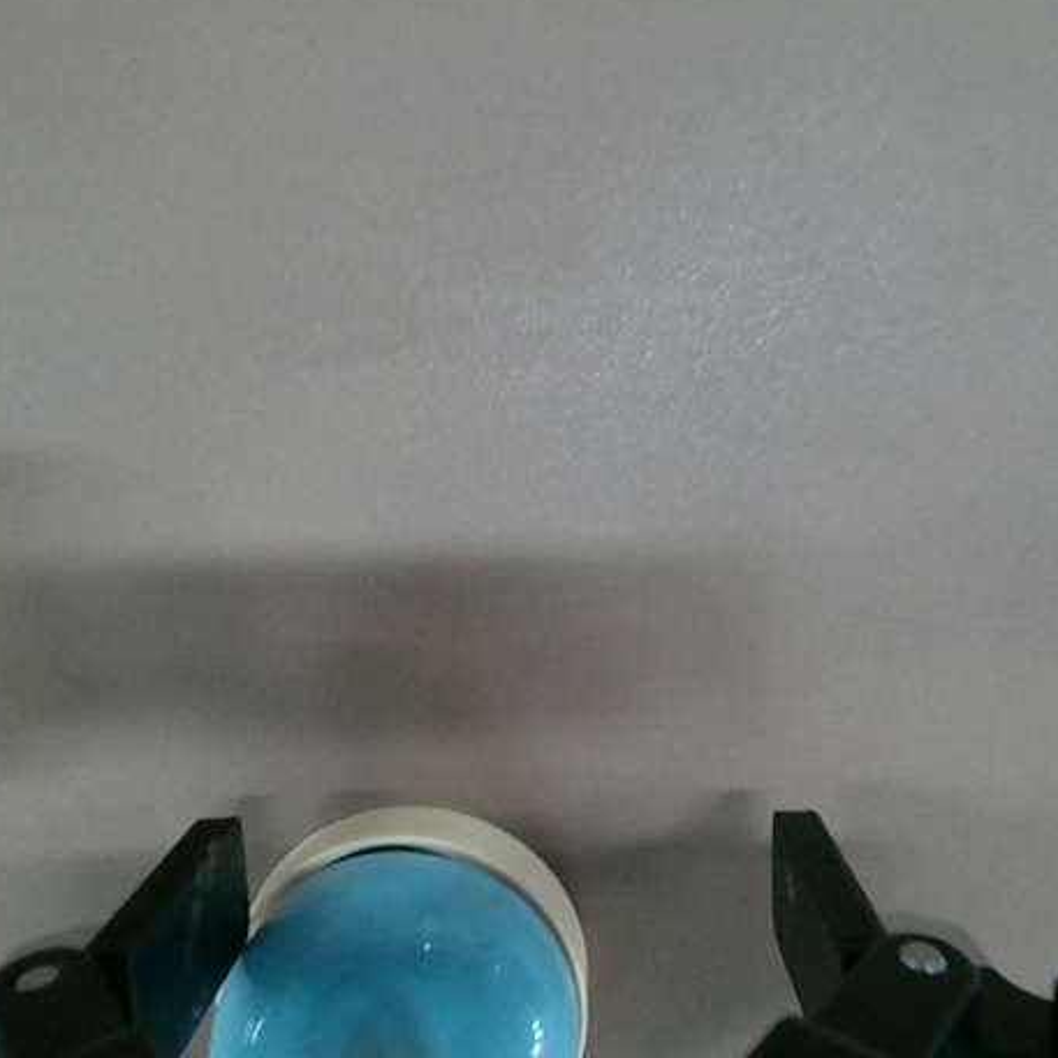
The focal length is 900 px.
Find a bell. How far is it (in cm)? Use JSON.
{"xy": [413, 966], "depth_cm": 13.2}
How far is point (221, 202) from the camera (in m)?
0.155
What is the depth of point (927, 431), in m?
0.159
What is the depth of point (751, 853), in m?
0.163
